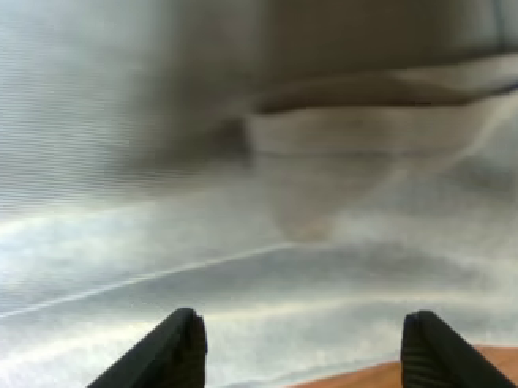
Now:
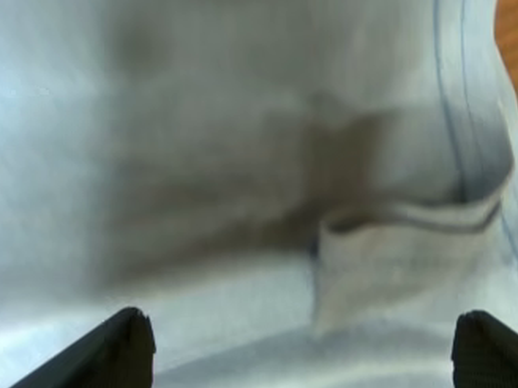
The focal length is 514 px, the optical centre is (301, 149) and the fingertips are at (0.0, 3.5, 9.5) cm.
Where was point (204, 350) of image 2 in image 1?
[201, 261]
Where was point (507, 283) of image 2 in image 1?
out of view
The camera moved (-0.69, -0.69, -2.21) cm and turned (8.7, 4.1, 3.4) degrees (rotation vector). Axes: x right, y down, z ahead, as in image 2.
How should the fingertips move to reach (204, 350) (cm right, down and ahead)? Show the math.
Match in image 1: (201, 261)
Lens distortion: small
Corrected for the turn = (201, 261) rotated by (-8.7, -4.1, -3.4) degrees = (166, 356)
Shift in x = 166 - 204 = -38 px
Pixels from centre = 166 - 301 = -135 px
Depth = (focal length * move right - pixels from centre * move ahead) / shift = (514 * (-0.69) - (-135) * (-2.21)) / (-38) = (-354.66 - 298.35) / (-38) = -653.01 / (-38) = 17.2 cm
Right of the camera = (x - centre x) * depth / focal length = (204 - 301) * 17.2 / 514 = -3.2 cm
Down from the camera = (y - centre y) * depth / focal length = (350 - 149) * 17.2 / 514 = 6.7 cm
Offset = (right, down, depth) - fingertips = (-3.2, 6.7, 17.2) - (0.0, 3.5, 9.5) = (-3.2, 3.2, 7.7) cm
Is that point where the fingertips would close? no
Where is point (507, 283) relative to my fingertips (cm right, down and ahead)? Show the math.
Match in image 1: out of view, so can't triangulate
Depth: about 16.9 cm
Right of the camera = (x - centre x) * depth / focal length = (507 - 301) * 16.9 / 514 = 6.8 cm
Down from the camera = (y - centre y) * depth / focal length = (283 - 149) * 16.9 / 514 = 4.4 cm
Offset = (right, down, depth) - fingertips = (6.8, 4.4, 16.9) - (0.0, 3.5, 9.5) = (6.8, 0.9, 7.4) cm
Is that point where the fingertips would close? no
